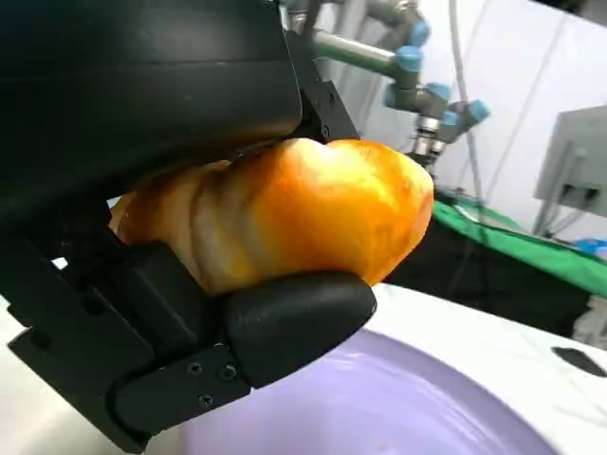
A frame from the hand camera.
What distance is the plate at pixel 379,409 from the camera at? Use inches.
It's 8.8 in away.
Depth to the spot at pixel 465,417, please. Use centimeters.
It's about 22.9 cm away.
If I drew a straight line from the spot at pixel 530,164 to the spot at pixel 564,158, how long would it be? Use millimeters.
Roughly 579 mm.
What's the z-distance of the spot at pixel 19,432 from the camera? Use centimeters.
Estimated at 15.4 cm.
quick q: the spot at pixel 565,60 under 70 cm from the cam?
No.
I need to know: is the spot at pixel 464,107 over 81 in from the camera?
No.
